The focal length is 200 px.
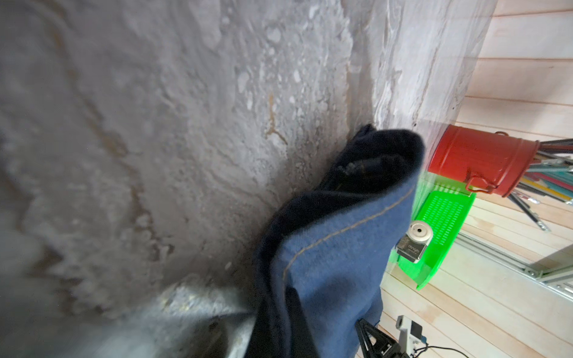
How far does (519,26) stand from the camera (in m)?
0.307

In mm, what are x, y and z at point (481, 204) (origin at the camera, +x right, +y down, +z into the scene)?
(623, 76, 668)

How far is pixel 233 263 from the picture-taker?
0.285ft

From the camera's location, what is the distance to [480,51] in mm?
323

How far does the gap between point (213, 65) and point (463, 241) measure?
3.550 feet

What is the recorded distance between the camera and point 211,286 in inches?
3.24

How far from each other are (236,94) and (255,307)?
107mm

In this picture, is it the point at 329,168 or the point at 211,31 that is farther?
the point at 329,168

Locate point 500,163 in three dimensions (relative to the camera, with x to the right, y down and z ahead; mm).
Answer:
(336, -22, 329)

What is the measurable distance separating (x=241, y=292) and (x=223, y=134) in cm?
7.5

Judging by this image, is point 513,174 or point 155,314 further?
point 513,174

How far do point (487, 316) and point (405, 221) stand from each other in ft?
3.131

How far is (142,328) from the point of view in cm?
6.5

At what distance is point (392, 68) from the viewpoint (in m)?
0.128

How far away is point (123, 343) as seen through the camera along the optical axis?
0.203 ft

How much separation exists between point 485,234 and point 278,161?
1.031 metres

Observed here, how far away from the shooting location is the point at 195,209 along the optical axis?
0.212 feet

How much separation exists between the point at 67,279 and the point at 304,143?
0.276 ft

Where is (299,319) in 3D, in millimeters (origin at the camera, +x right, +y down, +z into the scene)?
(5, 47, 72)

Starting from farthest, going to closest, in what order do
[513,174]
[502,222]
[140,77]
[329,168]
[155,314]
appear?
1. [502,222]
2. [513,174]
3. [329,168]
4. [155,314]
5. [140,77]

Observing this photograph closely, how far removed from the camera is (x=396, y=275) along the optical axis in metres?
0.860

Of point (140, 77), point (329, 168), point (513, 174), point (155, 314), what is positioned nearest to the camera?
point (140, 77)

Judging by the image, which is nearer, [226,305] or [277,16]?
[277,16]
